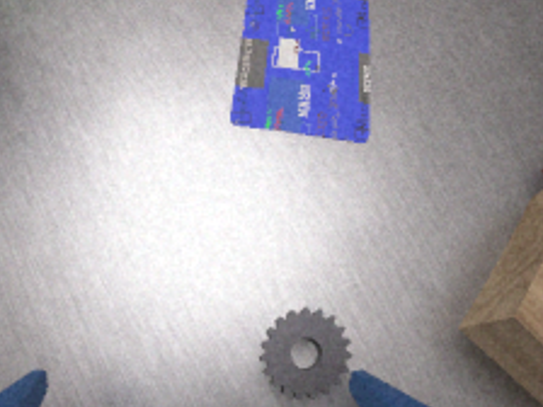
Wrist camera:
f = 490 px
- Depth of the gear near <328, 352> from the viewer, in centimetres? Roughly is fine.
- About 15 cm.
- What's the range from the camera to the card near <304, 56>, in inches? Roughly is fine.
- About 8 in.
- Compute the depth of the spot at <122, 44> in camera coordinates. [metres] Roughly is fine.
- About 0.20 m.
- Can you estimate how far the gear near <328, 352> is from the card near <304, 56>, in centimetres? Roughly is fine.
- About 12 cm.
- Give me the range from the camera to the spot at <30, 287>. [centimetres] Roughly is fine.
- About 16 cm.
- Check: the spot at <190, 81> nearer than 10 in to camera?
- Yes.
